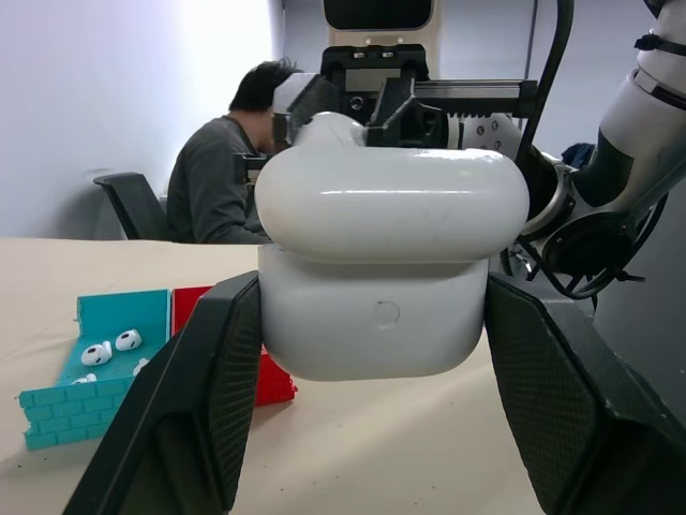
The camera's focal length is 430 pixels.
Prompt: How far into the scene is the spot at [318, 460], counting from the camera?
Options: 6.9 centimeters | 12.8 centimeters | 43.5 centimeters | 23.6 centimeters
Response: 23.6 centimeters

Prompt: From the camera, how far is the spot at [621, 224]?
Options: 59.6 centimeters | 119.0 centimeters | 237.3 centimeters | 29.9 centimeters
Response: 29.9 centimeters

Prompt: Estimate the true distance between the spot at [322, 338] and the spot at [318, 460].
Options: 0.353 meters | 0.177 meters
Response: 0.177 meters

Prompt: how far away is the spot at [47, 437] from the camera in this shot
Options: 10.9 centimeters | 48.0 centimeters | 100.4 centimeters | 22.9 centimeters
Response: 22.9 centimeters

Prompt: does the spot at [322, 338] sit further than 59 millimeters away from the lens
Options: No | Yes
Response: Yes

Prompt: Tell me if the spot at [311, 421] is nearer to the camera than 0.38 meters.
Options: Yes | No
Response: Yes

